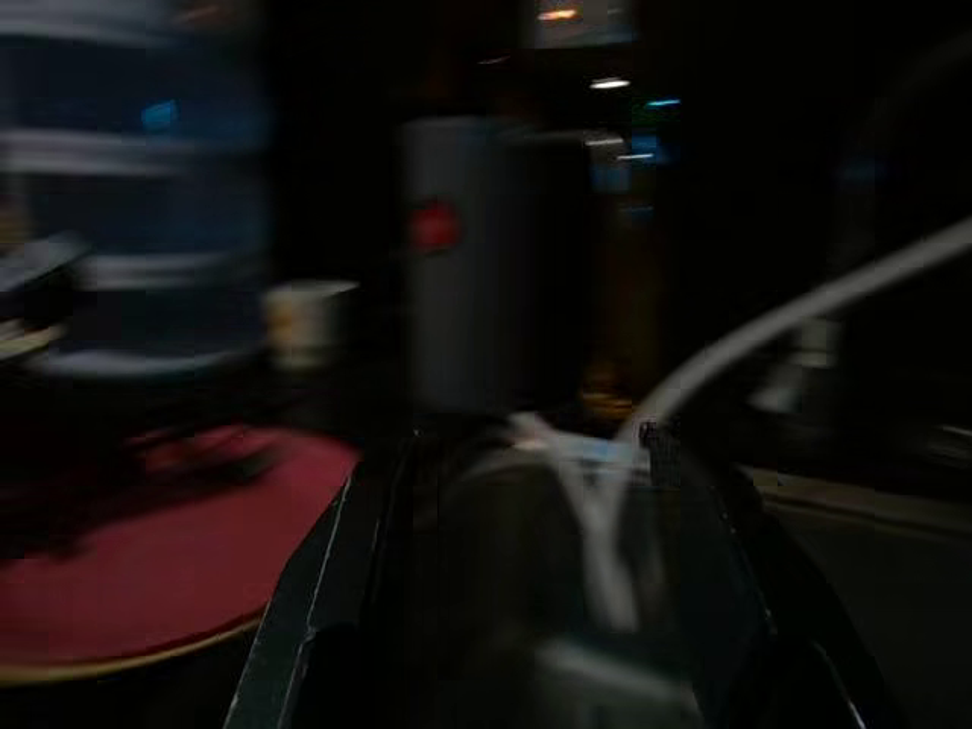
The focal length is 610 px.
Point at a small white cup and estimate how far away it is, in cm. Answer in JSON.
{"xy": [306, 312], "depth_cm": 62.7}
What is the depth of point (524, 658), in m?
0.531
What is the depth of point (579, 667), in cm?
52.7
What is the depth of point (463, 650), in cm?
50.0
